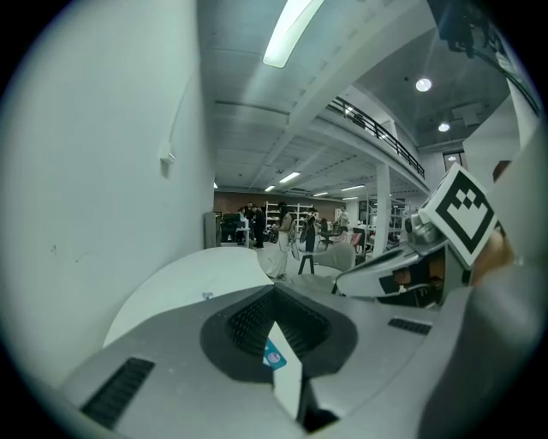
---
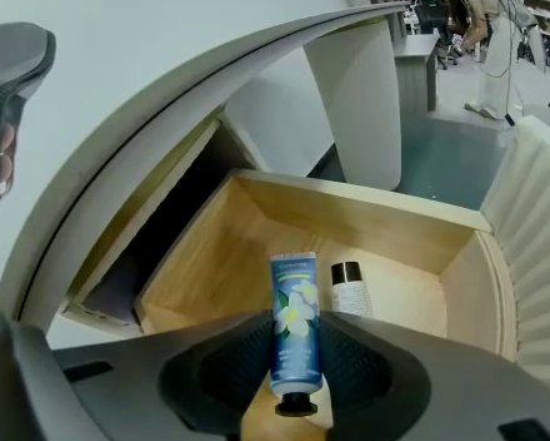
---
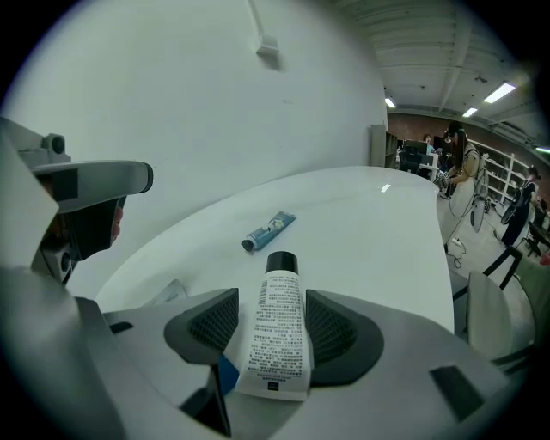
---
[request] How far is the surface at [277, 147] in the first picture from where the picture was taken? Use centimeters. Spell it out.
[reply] Two hundred fifty-five centimetres
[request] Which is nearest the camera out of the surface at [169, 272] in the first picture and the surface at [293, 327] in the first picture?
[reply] The surface at [293, 327] in the first picture
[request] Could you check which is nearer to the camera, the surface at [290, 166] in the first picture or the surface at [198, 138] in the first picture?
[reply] The surface at [198, 138] in the first picture
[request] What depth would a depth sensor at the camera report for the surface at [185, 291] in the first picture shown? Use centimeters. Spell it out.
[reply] Thirty-eight centimetres
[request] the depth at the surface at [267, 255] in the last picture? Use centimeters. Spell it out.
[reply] Seventeen centimetres
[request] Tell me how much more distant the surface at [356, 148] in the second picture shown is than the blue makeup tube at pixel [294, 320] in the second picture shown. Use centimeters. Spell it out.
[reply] Fifty-six centimetres
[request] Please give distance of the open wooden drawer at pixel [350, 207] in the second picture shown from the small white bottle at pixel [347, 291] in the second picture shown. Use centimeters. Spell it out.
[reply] Eight centimetres
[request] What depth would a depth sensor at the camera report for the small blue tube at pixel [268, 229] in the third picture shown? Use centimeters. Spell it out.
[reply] Twenty centimetres
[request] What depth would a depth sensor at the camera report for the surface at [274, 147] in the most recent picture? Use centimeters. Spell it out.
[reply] Forty-seven centimetres
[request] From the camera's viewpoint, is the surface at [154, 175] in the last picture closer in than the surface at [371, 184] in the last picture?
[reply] Yes
